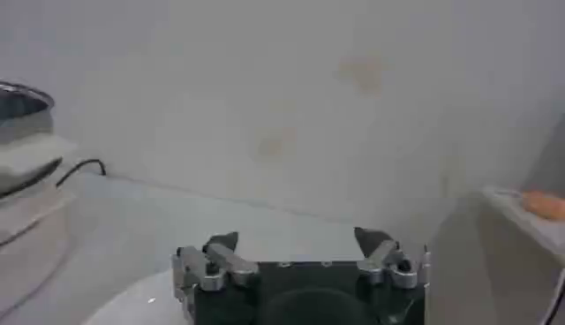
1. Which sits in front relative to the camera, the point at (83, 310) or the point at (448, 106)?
point at (83, 310)
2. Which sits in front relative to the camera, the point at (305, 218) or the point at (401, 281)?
point at (401, 281)
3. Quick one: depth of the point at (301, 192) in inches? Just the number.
25.0
